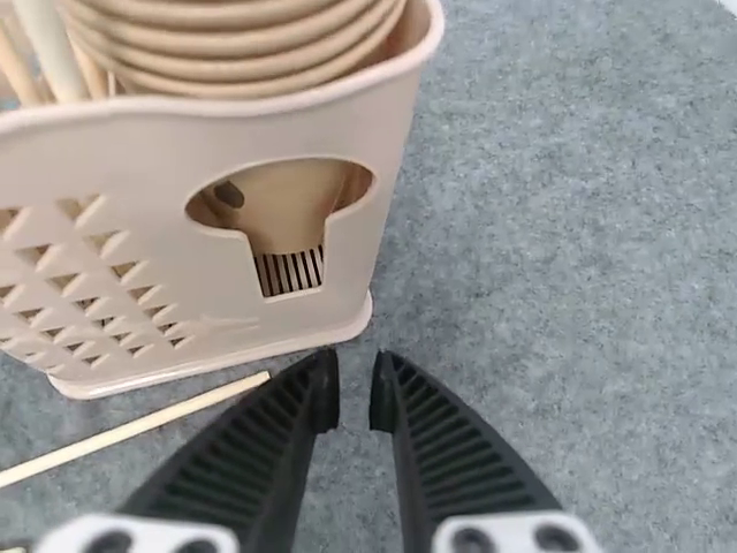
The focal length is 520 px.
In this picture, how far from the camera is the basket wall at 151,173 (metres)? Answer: about 0.116 metres
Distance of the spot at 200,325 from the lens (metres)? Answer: about 0.201 metres
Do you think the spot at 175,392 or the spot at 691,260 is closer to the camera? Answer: the spot at 175,392
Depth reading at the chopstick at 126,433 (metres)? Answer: about 0.217 metres
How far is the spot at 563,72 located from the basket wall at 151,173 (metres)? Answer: about 0.299 metres
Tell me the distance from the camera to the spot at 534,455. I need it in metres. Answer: about 0.228 metres
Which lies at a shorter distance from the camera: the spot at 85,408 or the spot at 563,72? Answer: the spot at 85,408
